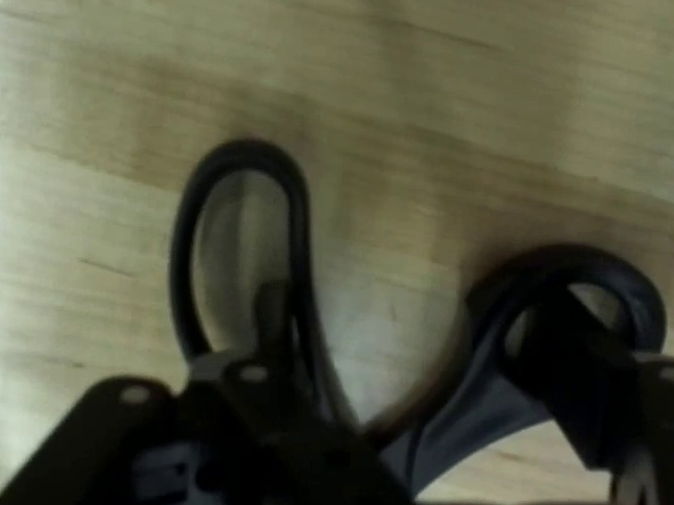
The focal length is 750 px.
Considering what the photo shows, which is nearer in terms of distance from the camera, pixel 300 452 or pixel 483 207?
pixel 300 452

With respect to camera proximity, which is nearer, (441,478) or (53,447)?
(53,447)

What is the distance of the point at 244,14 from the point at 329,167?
0.035 m

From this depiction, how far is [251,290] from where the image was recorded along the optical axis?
0.162 m

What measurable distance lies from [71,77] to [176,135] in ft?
0.078

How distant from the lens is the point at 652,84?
0.501 feet

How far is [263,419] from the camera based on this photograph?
0.109 metres

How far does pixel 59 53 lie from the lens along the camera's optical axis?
0.145 metres

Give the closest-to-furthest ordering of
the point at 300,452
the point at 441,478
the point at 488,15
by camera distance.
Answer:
the point at 300,452 < the point at 488,15 < the point at 441,478

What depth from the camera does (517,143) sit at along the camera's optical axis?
6.10 inches

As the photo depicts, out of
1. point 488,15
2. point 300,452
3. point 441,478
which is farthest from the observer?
point 441,478

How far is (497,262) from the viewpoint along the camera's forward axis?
163 millimetres

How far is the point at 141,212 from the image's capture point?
156 millimetres

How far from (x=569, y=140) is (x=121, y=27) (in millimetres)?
93

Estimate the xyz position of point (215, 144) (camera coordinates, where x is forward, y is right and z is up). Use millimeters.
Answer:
(152, -25, 22)

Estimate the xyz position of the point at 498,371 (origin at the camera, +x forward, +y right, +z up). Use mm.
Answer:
(164, 35, -26)

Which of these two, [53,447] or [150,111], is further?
[150,111]

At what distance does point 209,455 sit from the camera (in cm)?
11.3

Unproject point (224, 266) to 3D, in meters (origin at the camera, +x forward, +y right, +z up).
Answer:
(0.160, -0.025, -0.003)

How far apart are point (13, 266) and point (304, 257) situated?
0.064 meters

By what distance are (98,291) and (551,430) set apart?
0.354 ft

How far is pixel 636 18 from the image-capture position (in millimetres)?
149

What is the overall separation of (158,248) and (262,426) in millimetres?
65
